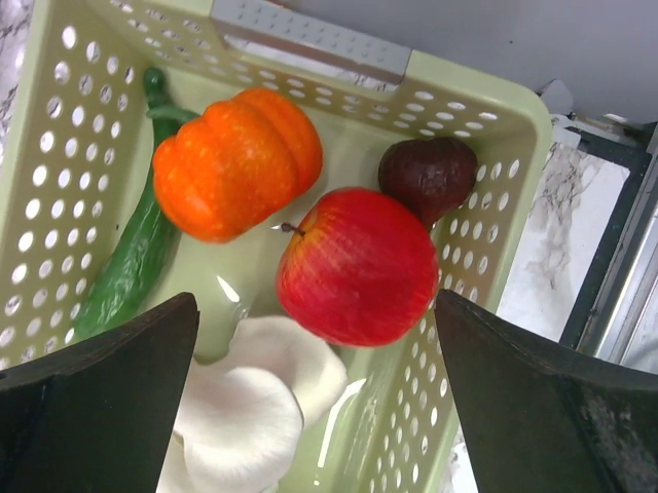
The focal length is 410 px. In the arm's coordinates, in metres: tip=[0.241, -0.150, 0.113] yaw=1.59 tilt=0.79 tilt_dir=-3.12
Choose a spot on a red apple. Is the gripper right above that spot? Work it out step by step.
Red apple: at (357, 274)
Spot straight below the gripper: (318, 289)
Error right in the image ≈ 0.017 m
Error up in the image ≈ 0.007 m
Image right, in the arm's axes = (cos(yaw), sin(yaw)) = (cos(1.59), sin(1.59)) = (-0.019, 1.000)
Image up, in the arm's axes = (-sin(yaw), cos(yaw)) = (-1.000, -0.019)
Move = error right * image right + error up * image up = 0.017 * (-0.019, 1.000) + 0.007 * (-1.000, -0.019) = (-0.007, 0.017) m
New position = tip + move = (0.241, -0.150) + (-0.007, 0.017) = (0.234, -0.133) m
Length of the move = sqrt((-0.007)^2 + 0.017^2) = 0.018 m
Lined up (within 0.02 m)? 0.018 < 0.02, so yes
